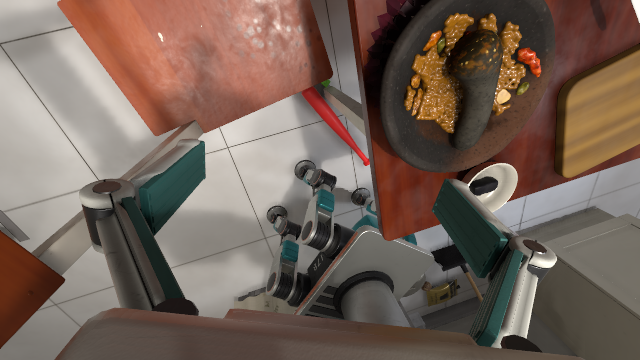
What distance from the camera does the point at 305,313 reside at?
853 millimetres

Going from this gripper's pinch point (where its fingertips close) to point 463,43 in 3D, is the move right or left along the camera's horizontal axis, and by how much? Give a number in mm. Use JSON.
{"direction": "right", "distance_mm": 153}

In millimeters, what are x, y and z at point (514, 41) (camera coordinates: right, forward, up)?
(226, 324, 161)

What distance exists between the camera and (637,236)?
61.74 inches

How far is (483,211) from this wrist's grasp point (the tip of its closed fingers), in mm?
87

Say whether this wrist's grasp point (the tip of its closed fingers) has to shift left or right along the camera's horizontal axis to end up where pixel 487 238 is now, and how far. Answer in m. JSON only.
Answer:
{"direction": "right", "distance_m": 0.073}

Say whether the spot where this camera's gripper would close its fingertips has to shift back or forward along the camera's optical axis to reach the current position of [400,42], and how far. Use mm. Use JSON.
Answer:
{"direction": "forward", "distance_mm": 114}

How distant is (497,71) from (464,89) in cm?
3.7

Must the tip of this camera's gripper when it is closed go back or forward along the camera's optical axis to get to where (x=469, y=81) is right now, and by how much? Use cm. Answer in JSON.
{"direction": "forward", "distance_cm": 13.4}

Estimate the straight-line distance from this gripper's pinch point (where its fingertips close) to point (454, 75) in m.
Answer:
0.232

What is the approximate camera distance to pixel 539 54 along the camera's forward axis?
0.332 m

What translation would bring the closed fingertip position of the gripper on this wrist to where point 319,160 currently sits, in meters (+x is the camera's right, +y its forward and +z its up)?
(-0.006, 1.072, 0.085)

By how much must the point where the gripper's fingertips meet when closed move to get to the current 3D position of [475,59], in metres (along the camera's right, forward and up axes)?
(0.155, 0.112, 0.121)

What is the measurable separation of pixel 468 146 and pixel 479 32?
0.431 feet

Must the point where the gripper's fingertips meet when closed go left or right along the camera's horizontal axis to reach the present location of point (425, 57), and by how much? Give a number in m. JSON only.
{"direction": "right", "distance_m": 0.113}

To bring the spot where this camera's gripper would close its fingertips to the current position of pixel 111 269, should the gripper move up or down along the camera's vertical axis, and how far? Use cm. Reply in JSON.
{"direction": "down", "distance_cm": 2.9}

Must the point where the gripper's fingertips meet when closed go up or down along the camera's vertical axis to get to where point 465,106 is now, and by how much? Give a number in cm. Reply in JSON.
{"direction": "up", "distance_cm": 8.7}

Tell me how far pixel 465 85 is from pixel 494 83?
29 mm

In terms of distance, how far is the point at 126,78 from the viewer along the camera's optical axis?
558mm

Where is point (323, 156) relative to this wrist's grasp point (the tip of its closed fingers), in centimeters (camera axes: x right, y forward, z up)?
(1.2, 106.7, 10.3)
